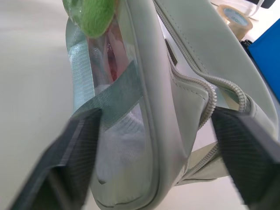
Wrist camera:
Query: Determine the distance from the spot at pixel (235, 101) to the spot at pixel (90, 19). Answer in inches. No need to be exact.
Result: 4 in
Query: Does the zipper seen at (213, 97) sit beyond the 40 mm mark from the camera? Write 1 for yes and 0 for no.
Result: 1
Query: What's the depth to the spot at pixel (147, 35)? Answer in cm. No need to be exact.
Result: 8 cm
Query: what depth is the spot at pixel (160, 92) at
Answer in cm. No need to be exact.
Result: 8 cm
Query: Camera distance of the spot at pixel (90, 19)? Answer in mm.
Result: 116 mm
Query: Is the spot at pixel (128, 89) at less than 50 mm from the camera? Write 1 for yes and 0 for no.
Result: 0
